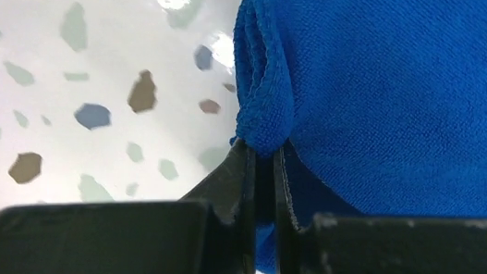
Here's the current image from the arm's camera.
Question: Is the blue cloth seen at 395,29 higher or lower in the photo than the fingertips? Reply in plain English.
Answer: In the photo, the blue cloth seen at 395,29 appears higher than the fingertips.

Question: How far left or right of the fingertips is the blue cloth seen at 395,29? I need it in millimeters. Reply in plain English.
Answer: The left/right displacement of the blue cloth seen at 395,29 relative to the tool tip is 47 millimetres right.

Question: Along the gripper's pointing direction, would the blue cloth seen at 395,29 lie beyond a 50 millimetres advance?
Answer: nope

